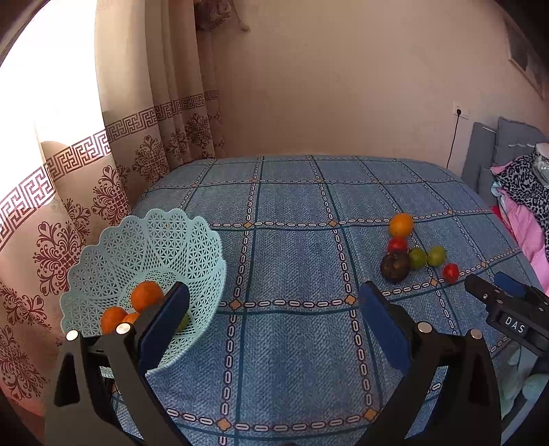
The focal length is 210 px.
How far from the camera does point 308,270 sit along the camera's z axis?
0.246 m

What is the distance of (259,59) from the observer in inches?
31.79

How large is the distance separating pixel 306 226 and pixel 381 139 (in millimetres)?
1053

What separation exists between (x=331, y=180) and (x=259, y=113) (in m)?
0.785

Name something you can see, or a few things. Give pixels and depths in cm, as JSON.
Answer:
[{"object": "pale turquoise lattice basket", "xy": [113, 254], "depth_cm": 22.9}, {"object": "blue checked bedspread", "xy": [292, 268], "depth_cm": 24.5}]

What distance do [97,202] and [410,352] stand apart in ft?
1.568

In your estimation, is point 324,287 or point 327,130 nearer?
point 324,287

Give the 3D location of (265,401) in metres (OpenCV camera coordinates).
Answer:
(-0.006, 0.149, 0.132)

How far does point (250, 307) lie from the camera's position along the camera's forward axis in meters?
0.208

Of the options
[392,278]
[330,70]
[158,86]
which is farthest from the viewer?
[330,70]

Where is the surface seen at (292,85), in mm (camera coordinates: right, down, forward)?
(101, -701, 892)

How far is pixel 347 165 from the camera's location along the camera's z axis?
18.55 inches

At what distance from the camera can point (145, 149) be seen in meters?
0.447

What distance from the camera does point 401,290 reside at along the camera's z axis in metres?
0.210

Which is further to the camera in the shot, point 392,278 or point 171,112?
point 171,112

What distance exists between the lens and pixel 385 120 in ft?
3.141

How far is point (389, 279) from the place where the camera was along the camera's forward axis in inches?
8.53

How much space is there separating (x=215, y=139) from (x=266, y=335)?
1.054 m
